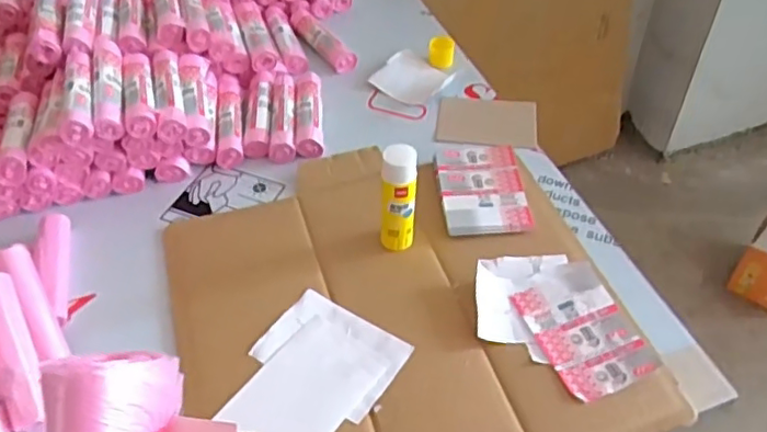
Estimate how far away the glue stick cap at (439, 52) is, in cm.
80.5
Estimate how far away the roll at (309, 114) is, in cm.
73.0
